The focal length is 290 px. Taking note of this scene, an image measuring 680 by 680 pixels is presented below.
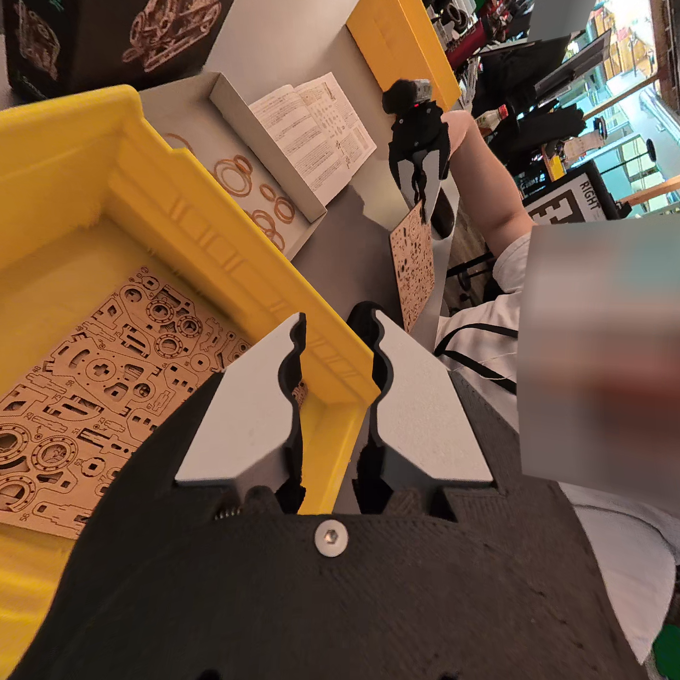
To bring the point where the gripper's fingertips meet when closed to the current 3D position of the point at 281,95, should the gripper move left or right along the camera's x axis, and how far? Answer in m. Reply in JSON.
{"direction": "left", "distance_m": 0.075}

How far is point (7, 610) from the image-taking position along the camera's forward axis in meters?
0.107

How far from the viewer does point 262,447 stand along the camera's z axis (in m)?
0.070

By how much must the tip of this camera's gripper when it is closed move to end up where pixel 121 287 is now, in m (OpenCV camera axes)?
(-0.156, -0.024, 0.052)

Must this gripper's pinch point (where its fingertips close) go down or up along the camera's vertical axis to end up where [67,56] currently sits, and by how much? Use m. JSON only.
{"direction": "up", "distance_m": 0.153}

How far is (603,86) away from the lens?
4.651 m

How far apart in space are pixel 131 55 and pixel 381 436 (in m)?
0.311

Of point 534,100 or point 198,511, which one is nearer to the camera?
point 198,511

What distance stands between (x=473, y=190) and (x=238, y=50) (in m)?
0.438

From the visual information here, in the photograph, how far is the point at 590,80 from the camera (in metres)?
4.631

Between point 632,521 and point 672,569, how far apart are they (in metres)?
0.052

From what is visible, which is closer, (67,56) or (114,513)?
(114,513)

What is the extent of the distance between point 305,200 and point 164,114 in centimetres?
15.6

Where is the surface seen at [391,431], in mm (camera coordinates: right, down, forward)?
(13, 24, 74)

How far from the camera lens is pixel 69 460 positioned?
0.552 ft

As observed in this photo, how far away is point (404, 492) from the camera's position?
60mm

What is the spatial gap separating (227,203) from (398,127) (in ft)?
1.266

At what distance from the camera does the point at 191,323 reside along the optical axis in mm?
235

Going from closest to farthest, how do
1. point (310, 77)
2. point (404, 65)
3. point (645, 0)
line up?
1. point (310, 77)
2. point (404, 65)
3. point (645, 0)

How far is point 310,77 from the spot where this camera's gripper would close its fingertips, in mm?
507

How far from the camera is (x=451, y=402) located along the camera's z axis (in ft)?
0.270

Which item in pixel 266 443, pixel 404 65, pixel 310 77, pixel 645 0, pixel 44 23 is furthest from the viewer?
pixel 645 0

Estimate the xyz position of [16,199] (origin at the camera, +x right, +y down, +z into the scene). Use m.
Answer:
(-0.162, -0.070, 0.143)

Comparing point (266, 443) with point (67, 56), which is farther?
point (67, 56)

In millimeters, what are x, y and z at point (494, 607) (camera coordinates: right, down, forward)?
(23, 40, 42)

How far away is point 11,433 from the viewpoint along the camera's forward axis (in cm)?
15.5

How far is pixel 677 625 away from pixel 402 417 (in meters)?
2.387
